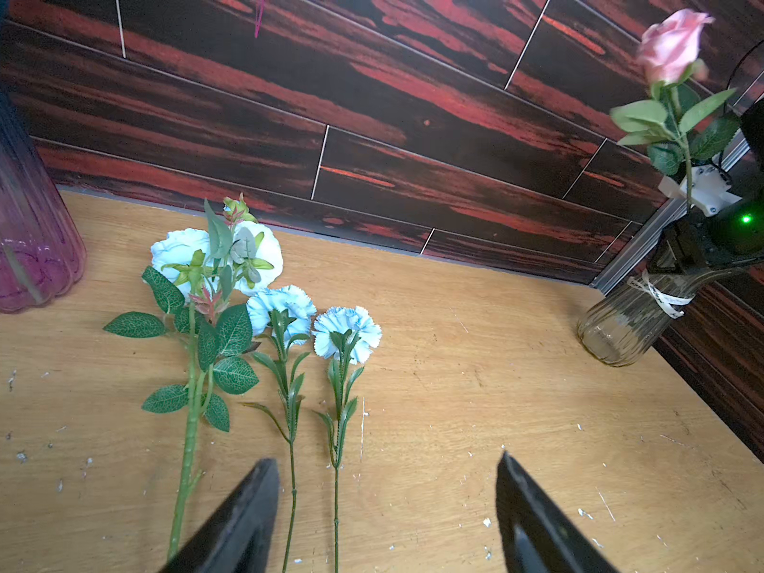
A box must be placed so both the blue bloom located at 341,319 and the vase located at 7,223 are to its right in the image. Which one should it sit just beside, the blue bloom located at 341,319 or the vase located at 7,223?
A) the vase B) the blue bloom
A

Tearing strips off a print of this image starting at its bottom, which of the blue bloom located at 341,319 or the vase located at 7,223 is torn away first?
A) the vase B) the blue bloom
B

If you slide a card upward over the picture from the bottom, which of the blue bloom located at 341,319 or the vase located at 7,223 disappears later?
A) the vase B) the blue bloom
A

